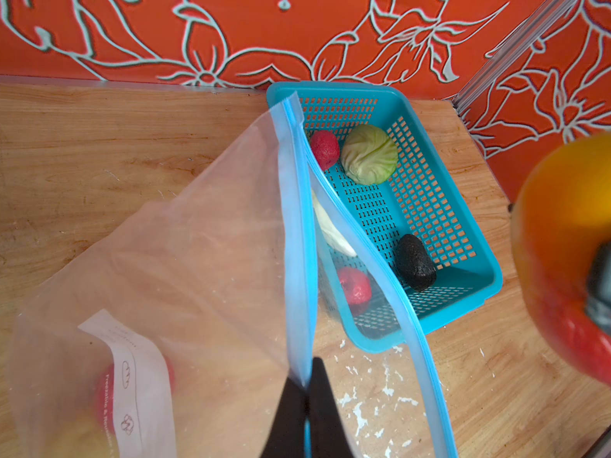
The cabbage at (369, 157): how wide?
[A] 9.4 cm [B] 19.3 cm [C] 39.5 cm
A

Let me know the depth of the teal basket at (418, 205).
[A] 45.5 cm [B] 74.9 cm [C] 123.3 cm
A

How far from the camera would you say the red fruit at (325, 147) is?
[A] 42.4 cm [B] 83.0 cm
A

